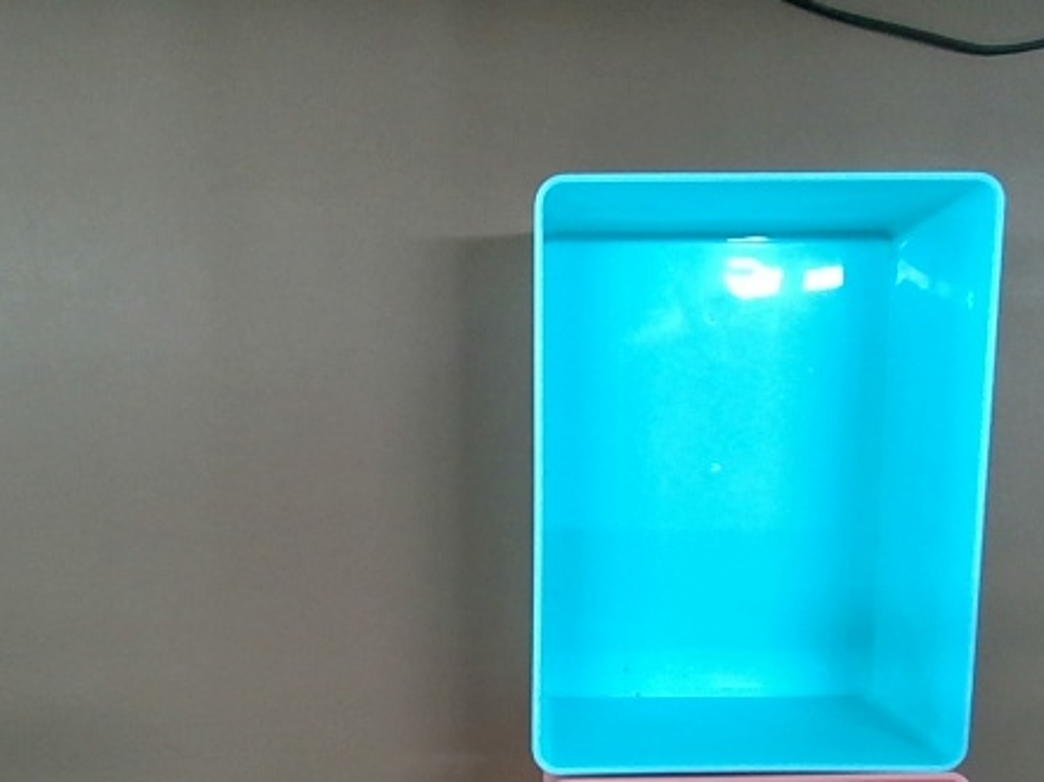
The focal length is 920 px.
In reality, the blue bin at (766,346) is 253 mm wide.
